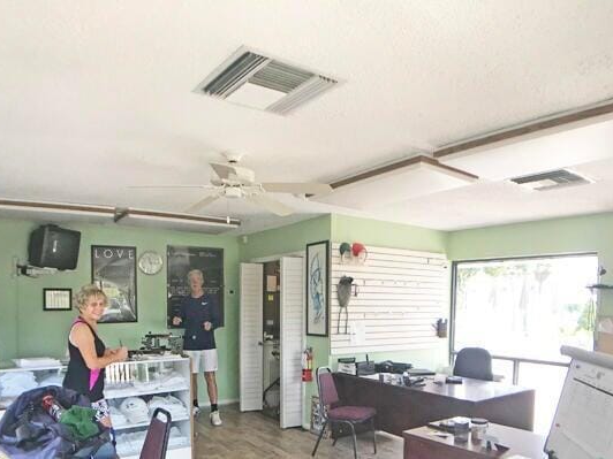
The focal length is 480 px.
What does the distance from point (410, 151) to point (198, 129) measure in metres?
1.44

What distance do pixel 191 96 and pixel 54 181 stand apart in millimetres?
2398

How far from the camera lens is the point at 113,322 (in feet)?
20.0

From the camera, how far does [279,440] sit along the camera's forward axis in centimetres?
533

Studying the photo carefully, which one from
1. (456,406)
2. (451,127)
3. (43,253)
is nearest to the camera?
(451,127)

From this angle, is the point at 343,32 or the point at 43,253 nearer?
the point at 343,32

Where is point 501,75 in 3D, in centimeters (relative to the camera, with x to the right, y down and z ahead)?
(87, -69, 219)

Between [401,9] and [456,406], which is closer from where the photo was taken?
[401,9]

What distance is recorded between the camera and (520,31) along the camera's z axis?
1.81 meters

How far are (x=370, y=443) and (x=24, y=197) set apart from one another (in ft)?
14.7

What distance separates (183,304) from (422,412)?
327 cm

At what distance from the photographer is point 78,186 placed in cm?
434

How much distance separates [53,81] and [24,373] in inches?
125

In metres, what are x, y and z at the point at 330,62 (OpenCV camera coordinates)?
(0.10, -0.71, 2.04)

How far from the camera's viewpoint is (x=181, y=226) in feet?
20.1

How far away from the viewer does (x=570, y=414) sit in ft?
6.14

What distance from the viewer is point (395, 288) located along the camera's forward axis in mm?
6247

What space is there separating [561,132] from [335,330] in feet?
11.3

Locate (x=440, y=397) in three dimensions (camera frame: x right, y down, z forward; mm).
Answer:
(1208, 1520, 4400)

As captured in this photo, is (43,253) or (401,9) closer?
(401,9)

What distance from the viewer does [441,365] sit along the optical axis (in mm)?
6852

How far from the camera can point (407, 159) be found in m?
3.46

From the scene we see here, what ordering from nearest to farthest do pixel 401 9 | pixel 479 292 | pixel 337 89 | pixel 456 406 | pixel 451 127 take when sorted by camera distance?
pixel 401 9, pixel 337 89, pixel 451 127, pixel 456 406, pixel 479 292
